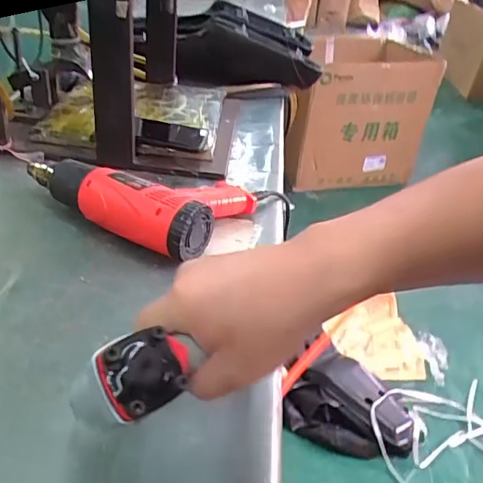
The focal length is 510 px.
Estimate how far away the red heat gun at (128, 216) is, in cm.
65.1
